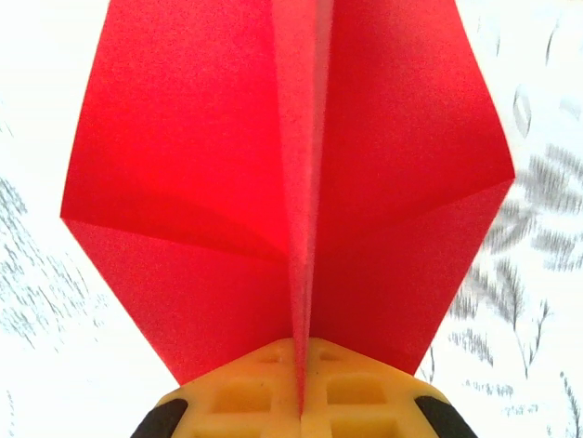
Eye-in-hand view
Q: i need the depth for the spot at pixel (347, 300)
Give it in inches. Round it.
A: 4 in.
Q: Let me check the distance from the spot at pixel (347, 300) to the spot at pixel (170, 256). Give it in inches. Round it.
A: 2 in.
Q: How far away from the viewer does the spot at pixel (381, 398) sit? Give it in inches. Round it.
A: 3 in.
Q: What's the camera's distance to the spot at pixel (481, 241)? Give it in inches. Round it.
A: 4 in.
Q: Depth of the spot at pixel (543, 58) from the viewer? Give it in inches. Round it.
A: 4 in.
